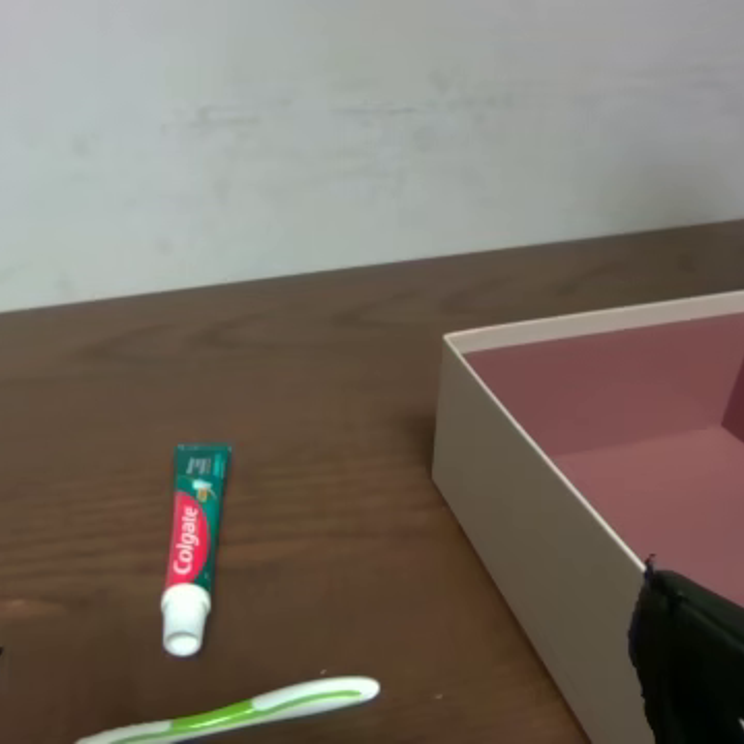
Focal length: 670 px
What's the planar correction from the current tool axis to the toothbrush at <319, 695>?
a) 0.8 centimetres right; 15.4 centimetres down b) 0.8 centimetres right; 15.4 centimetres up

a

How far must the fingertips go to be at the toothpaste tube at <199, 457>?
a) 48.6 centimetres b) 29.6 centimetres c) 18.0 centimetres d) 11.0 centimetres

b

How far ahead of the fingertips, in the direction they point, is the toothbrush at <319, 695>?
a) 5.8 centimetres b) 10.7 centimetres c) 3.1 centimetres

b

